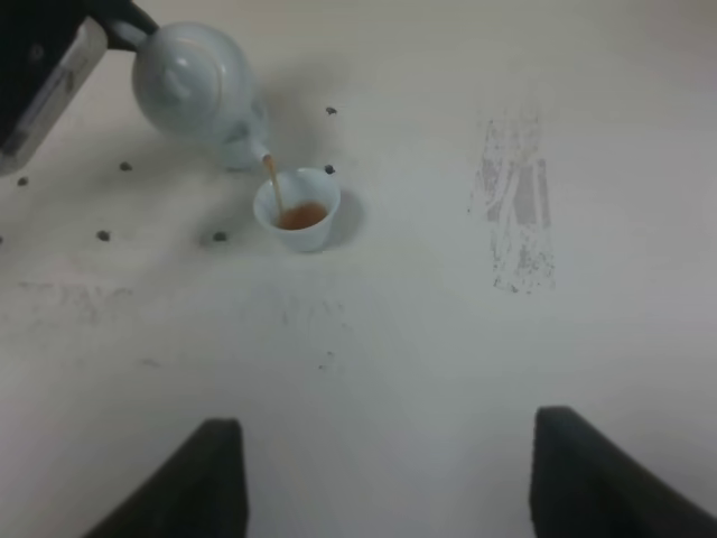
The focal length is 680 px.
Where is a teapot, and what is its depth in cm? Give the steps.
Pixel: (193, 84)
Opposite edges: (181, 139), (234, 42)
Size in pixels = √((234 - 181)² + (139 - 42)²) = 111 px
Real size ≈ 6.9 cm
Distance = focal length · real size / size in pixels = 680 · 6.9 / 111 = 42.3 cm
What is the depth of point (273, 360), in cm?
42.7
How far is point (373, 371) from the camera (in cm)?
41.7
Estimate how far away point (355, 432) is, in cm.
39.3
